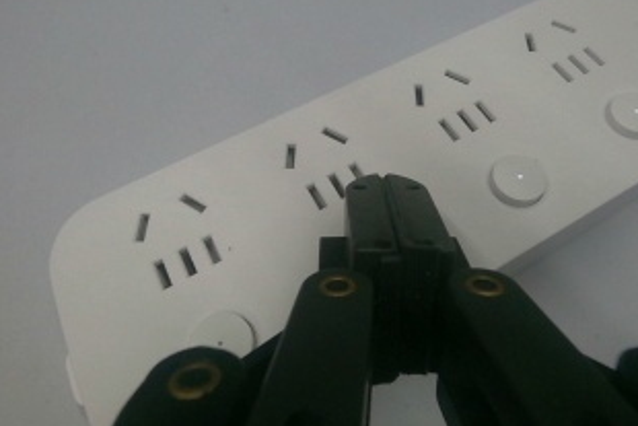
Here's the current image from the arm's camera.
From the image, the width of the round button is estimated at 0.6 inches.
